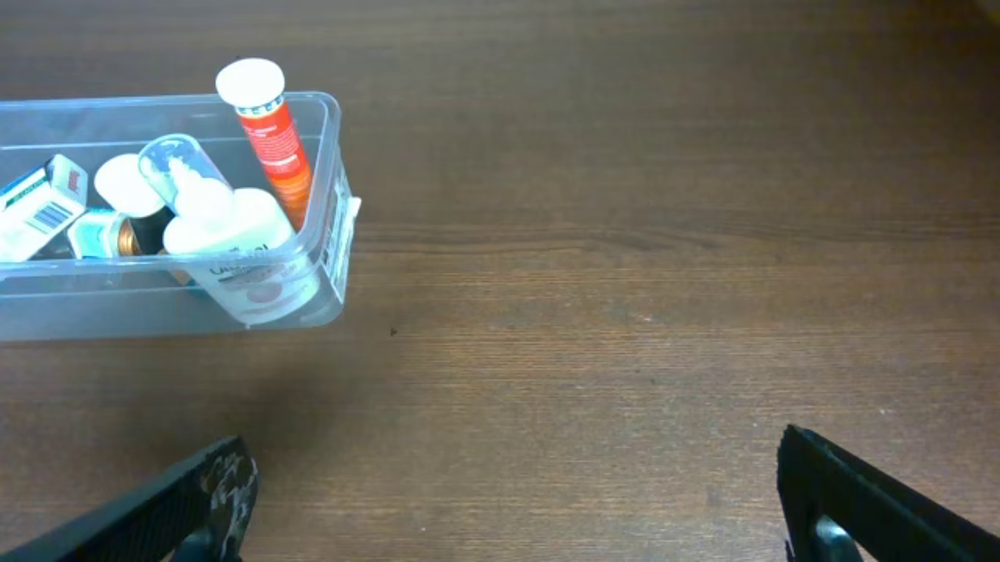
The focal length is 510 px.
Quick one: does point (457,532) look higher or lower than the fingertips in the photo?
Lower.
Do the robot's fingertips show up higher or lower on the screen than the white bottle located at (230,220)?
Lower.
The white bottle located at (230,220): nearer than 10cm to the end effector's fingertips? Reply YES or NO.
NO.
